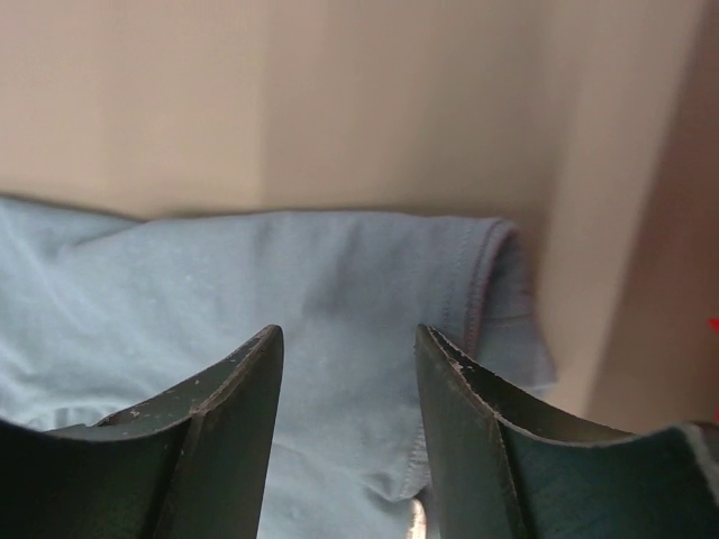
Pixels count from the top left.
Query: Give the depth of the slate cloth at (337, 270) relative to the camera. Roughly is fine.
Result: Its depth is about 16 centimeters.
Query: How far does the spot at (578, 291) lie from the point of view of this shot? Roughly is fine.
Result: 14 centimeters or so.
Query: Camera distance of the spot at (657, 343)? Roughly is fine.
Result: I'd say 14 centimeters.
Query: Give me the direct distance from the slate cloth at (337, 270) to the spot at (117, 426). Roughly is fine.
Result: They're about 10 centimeters apart.
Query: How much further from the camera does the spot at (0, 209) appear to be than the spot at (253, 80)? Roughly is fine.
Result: Approximately 5 centimeters.
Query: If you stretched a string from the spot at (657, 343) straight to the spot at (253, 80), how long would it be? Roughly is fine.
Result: That's roughly 16 centimeters.
